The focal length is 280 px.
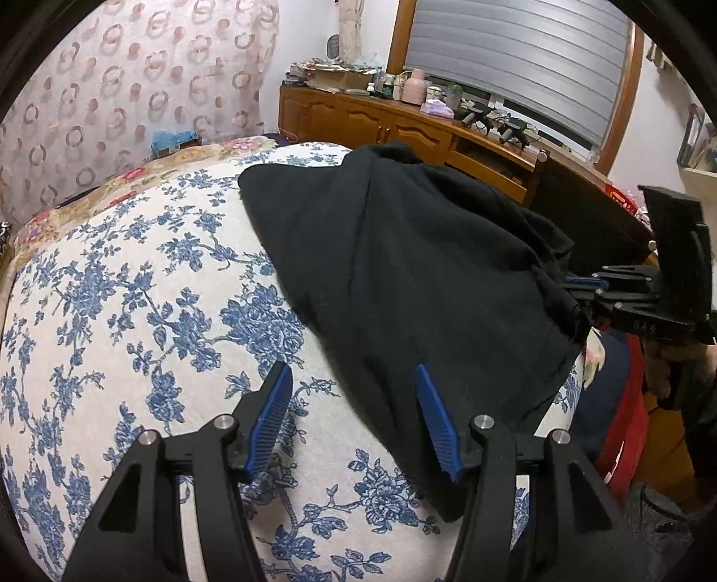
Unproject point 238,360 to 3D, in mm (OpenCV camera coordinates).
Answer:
(-67, 36, 144)

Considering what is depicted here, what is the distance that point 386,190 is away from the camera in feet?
0.744

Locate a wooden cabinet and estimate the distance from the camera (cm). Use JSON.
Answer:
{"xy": [381, 130], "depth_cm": 126.3}

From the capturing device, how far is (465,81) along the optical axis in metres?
1.159

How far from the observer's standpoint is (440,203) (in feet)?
0.722

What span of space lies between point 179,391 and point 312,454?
80mm

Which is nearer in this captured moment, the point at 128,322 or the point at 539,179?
the point at 128,322

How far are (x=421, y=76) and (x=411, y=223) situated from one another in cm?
160.8

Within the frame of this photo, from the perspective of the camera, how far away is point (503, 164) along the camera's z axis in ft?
3.280

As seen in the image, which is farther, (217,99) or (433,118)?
(217,99)

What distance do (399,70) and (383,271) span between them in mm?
1956

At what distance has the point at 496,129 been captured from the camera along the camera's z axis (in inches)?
41.00

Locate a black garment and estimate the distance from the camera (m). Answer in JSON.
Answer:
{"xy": [403, 269], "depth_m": 0.178}

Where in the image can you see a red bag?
(628, 425)

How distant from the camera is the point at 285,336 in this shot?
16.0cm

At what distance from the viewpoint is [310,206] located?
0.224 meters

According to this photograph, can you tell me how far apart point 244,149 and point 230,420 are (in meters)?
1.350

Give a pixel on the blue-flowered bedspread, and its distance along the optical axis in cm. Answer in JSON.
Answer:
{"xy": [135, 314], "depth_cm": 14.8}

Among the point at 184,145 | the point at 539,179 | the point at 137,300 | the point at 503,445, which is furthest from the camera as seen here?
the point at 184,145

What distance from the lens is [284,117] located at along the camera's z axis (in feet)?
5.903

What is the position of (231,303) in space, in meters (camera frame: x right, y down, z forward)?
(-0.082, 0.004, 0.169)
